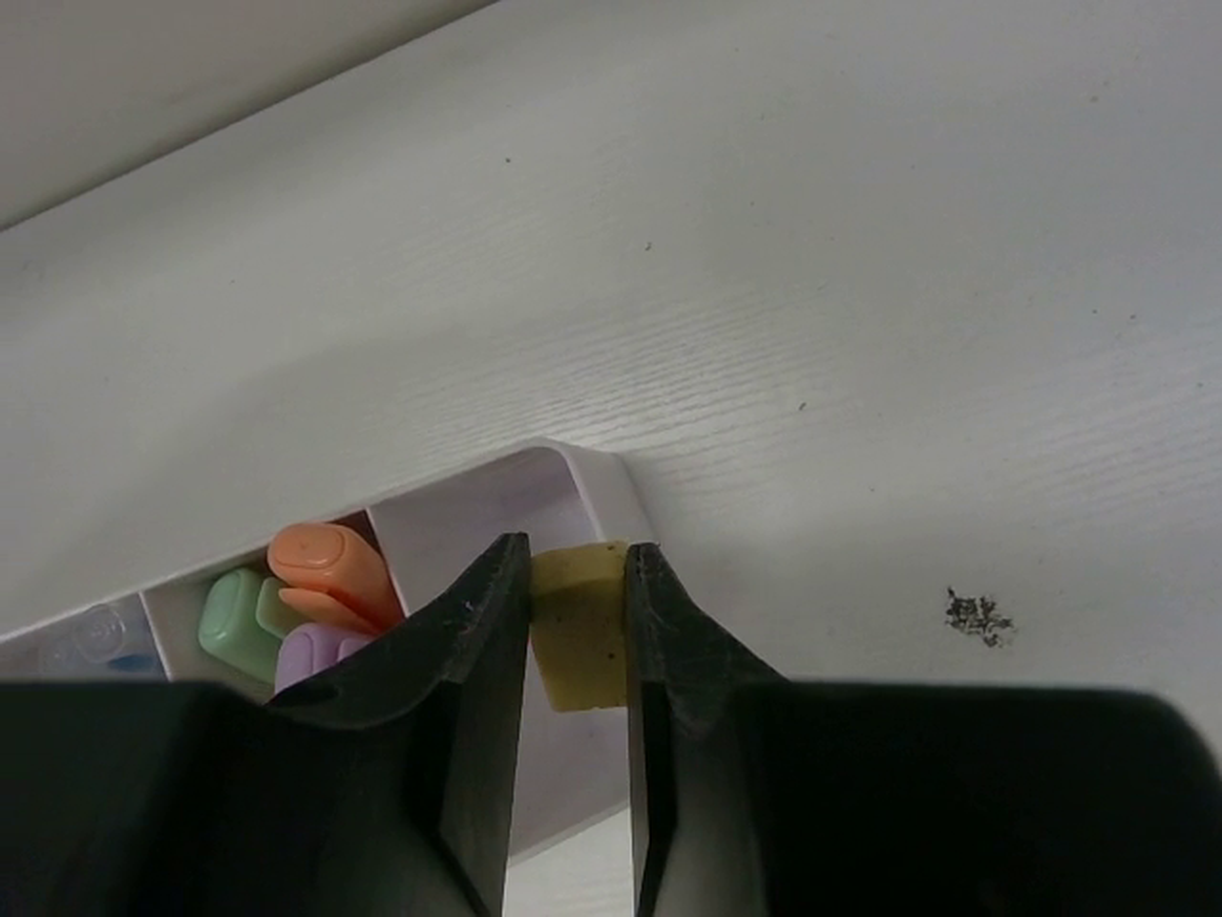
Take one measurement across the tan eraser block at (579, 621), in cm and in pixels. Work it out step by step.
Real size ~ 3.3 cm
Endpoints: (579, 547), (579, 709)
Size in pixels = 709 - 547 = 162 px
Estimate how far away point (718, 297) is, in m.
0.253
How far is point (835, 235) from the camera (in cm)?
24.4
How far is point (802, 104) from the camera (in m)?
0.246
